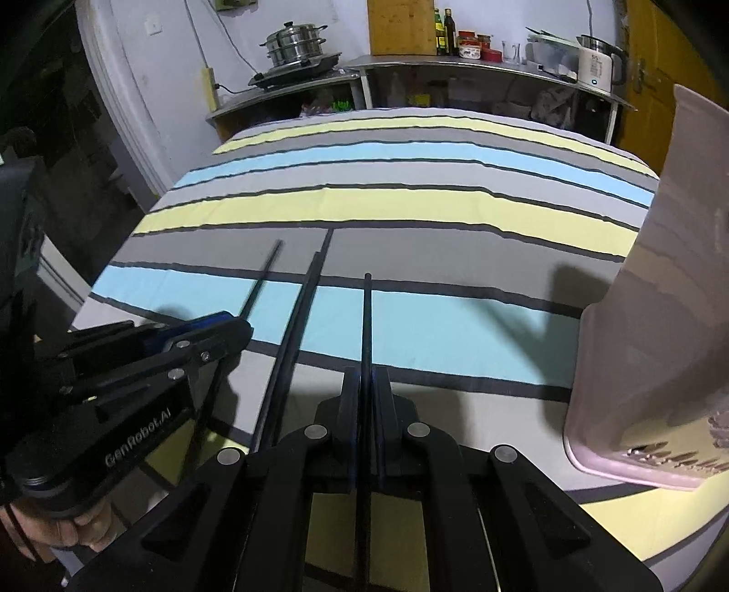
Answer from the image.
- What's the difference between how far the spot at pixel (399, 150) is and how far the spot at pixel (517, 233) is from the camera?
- 0.092 metres
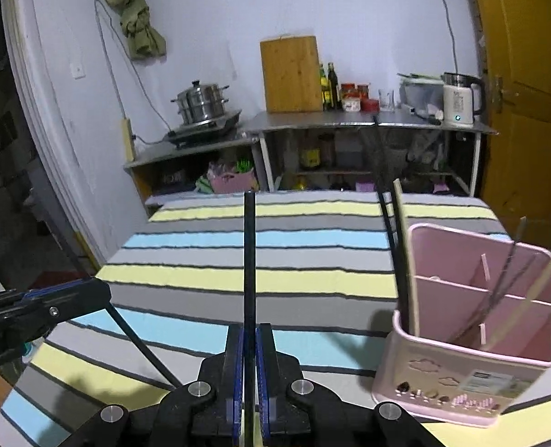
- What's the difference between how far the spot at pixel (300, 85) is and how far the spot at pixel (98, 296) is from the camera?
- 1.264 metres
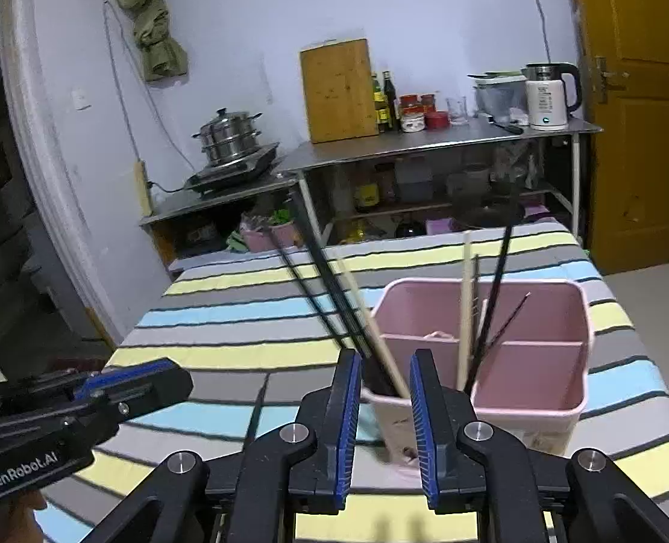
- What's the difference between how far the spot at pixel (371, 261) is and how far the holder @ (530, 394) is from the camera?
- 0.377 metres
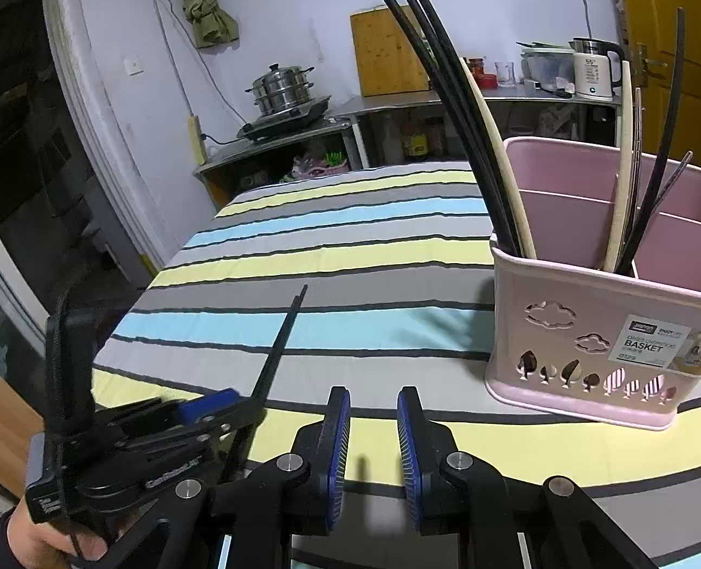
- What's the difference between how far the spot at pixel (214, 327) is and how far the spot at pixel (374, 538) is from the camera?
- 0.192 metres
